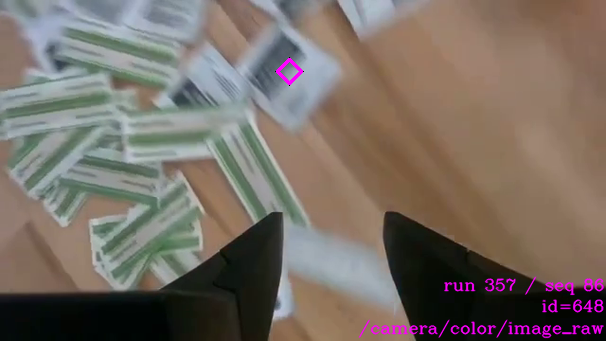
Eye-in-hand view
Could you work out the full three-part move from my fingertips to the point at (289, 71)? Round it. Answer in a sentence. To land the fingertips on the point at (289, 71), translate the gripper 1 inch left, 2 inches up and 4 inches forward.
